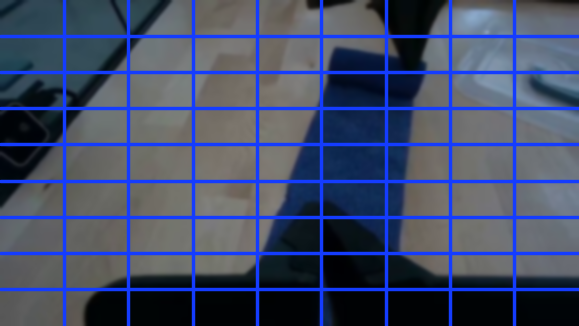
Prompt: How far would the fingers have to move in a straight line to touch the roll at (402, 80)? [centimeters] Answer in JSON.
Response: {"answer_cm": 25.4}

